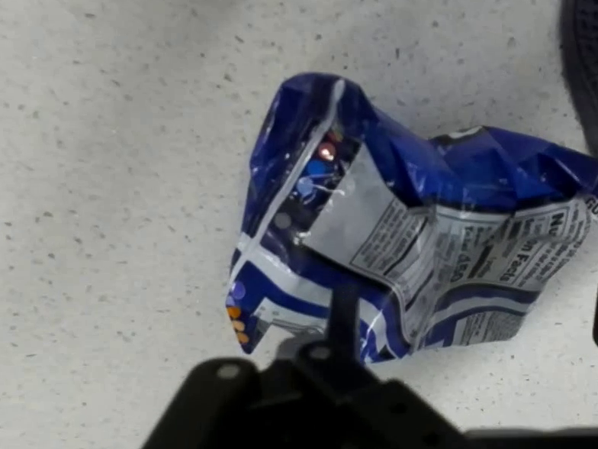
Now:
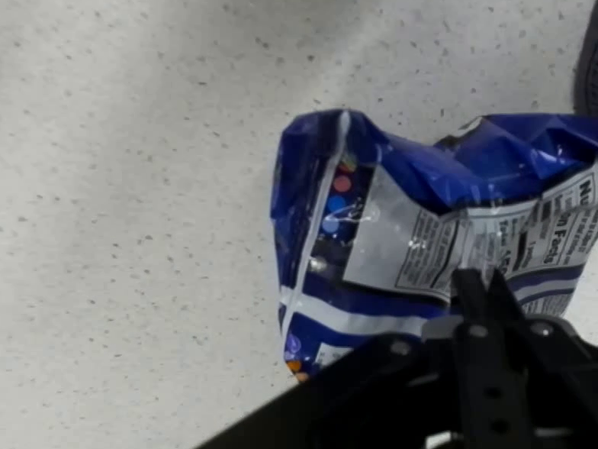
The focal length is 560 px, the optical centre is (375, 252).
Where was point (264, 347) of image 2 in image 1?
[203, 344]
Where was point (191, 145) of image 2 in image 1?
[84, 96]
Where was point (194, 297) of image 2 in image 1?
[112, 285]
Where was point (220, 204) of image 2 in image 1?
[130, 171]
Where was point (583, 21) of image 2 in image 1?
out of view
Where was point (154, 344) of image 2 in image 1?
[72, 341]
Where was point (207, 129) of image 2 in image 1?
[101, 75]
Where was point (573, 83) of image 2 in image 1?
[559, 12]
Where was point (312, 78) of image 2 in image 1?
[228, 6]
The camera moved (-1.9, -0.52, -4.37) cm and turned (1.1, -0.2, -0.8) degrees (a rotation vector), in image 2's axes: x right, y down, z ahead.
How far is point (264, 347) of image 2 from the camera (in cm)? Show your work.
Match in image 1: (203, 344)
Lens distortion: small
Without the rotation = (203, 344) rotated by (-1.1, 0.2, 0.8) degrees = (203, 353)
Parallax in x = 203 - 264 = -61 px
Pixels from centre = 203 - 375 = -172 px
Depth = (focal length × move right - pixels from centre × move ahead) / parallax = (560 × (-1.9) - (-172) × (-4.37)) / (-61) = (-1064 - 751.64) / (-61) = -1815.64 / (-61) = 29.8 cm
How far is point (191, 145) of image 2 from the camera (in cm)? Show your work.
Match in image 1: (84, 96)
Lens distortion: small
Without the rotation = (84, 96) rotated by (-1.1, 0.2, 0.8) degrees = (90, 104)
Parallax in x = 90 - 191 = -101 px
Pixels from centre = 90 - 375 = -285 px
Depth = (focal length × move right - pixels from centre × move ahead) / parallax = (560 × (-1.9) - (-285) × (-4.37)) / (-101) = (-1064 - 1245.45) / (-101) = -2309.45 / (-101) = 22.9 cm
